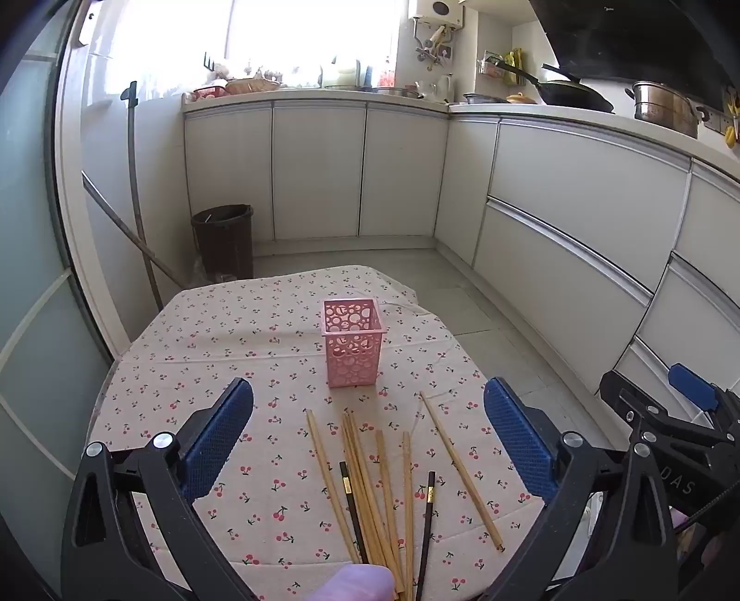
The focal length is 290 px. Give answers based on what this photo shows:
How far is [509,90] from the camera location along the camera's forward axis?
122.3 cm

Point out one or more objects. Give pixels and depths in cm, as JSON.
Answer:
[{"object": "pink holder", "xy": [354, 342], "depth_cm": 34.2}, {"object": "wooden chopsticks", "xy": [366, 485], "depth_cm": 26.0}, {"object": "tablecloth", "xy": [222, 342], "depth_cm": 43.1}]

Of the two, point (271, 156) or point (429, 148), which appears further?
point (429, 148)

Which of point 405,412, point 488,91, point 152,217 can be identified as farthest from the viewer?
point 488,91

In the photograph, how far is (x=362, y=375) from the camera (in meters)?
0.378

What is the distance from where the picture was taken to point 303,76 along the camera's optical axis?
128.0cm

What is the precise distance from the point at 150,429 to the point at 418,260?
129.6 cm

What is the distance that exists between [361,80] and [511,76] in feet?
2.876

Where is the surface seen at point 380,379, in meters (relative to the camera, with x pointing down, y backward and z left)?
(0.112, -0.402, -0.015)

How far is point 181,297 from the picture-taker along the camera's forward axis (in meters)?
0.540

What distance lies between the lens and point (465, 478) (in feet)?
0.874

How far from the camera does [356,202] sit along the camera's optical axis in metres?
1.263

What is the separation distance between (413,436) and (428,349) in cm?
17.2

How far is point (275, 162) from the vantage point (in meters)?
1.065

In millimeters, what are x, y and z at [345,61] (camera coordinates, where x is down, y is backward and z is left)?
(-1321, -1152, 134)

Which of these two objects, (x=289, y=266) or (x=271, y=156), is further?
(x=289, y=266)

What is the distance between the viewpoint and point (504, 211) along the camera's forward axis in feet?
2.960

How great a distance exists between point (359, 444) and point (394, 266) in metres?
1.059
